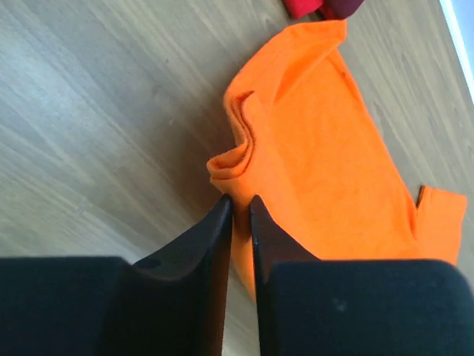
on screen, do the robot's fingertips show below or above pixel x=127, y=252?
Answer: In the photo, the robot's fingertips are above pixel x=127, y=252.
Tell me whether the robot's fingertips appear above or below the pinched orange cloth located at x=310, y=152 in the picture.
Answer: In the picture, the robot's fingertips are below the pinched orange cloth located at x=310, y=152.
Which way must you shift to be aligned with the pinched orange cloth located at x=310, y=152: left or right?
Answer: It's right for the pinched orange cloth located at x=310, y=152.
